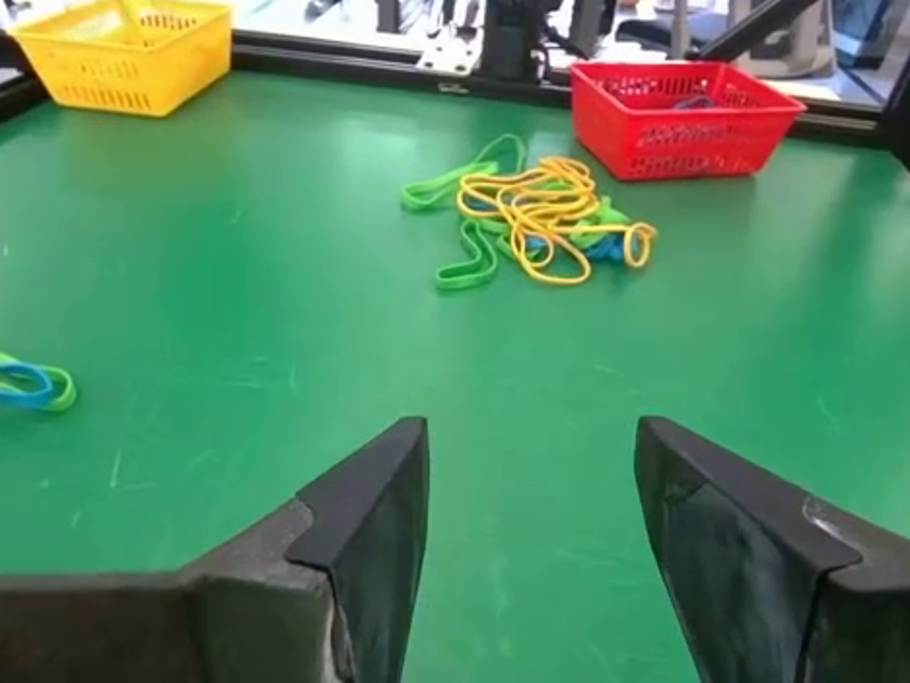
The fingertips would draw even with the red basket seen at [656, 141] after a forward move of 36.9 cm.
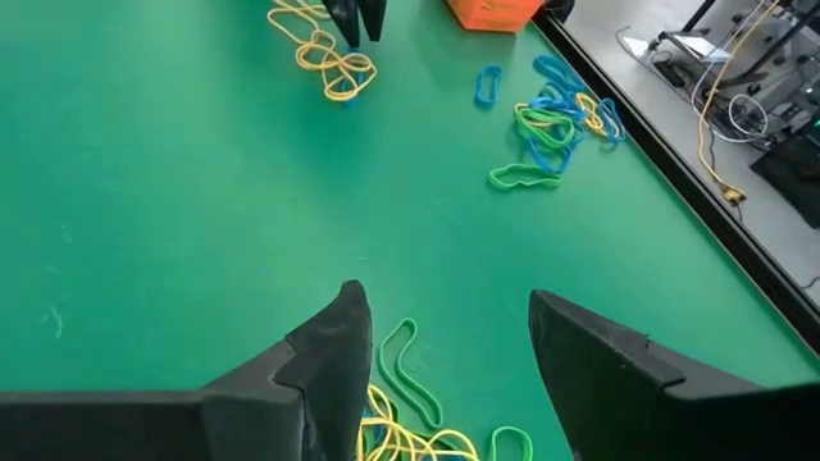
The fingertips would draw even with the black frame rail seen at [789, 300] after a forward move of 25.0 cm.
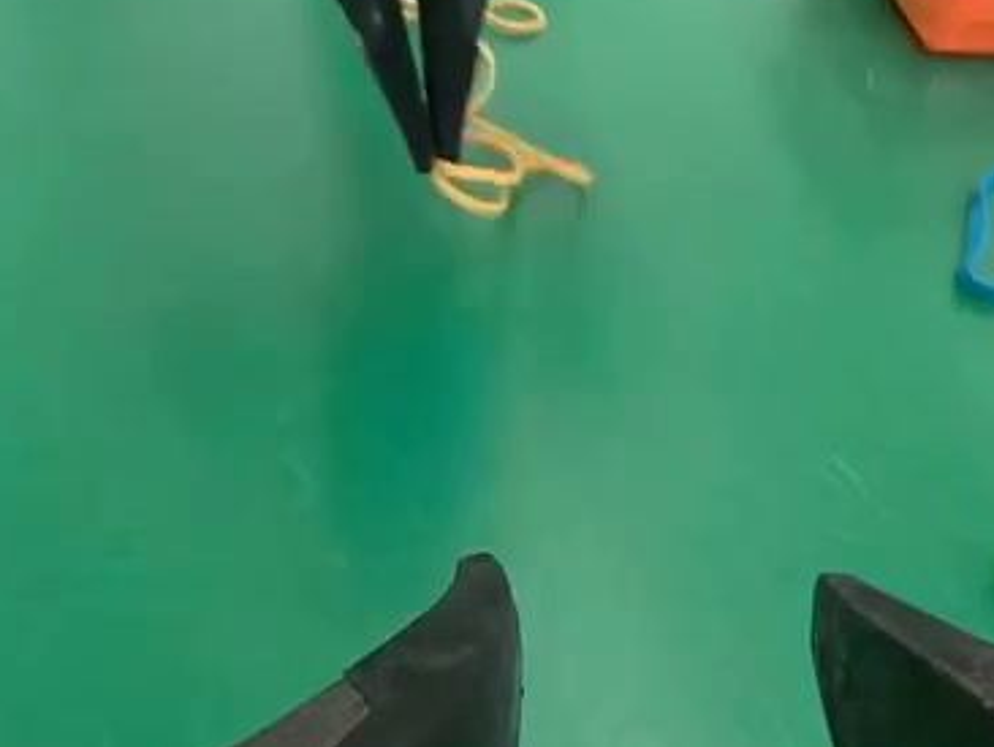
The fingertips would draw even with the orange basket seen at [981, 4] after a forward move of 31.1 cm.
